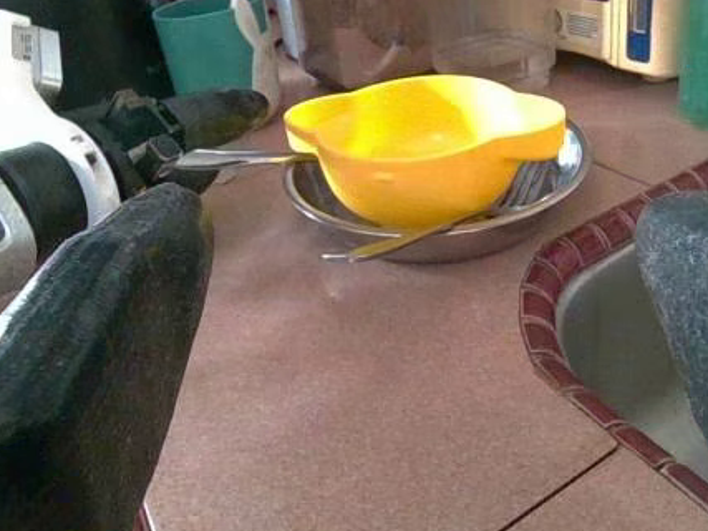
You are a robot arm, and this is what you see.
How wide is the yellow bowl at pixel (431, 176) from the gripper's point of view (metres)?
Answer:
0.117 m
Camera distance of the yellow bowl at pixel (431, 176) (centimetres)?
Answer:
30.3 cm
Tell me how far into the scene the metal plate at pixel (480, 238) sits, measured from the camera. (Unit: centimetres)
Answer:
30.8 cm
